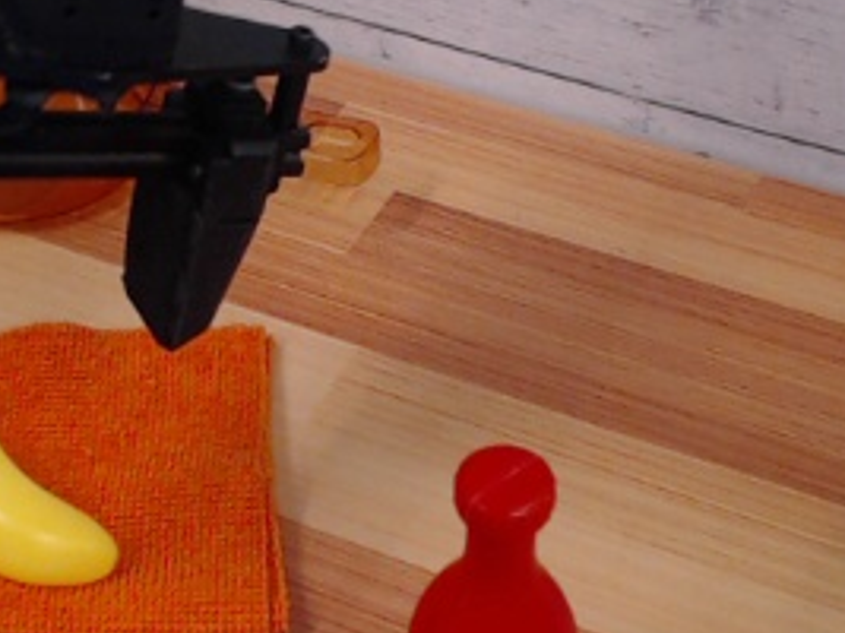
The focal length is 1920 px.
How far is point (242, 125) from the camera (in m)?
0.380
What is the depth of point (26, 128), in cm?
36.5
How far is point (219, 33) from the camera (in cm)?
37.8
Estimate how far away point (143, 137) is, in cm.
37.7
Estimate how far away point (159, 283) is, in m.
0.404
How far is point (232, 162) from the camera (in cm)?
37.8
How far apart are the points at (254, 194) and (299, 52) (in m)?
0.029
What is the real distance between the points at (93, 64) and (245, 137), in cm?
3.7
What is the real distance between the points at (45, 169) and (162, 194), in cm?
3.5
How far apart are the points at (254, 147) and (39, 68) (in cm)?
4.8
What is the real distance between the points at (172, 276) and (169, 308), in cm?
0.7
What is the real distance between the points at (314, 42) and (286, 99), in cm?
1.3
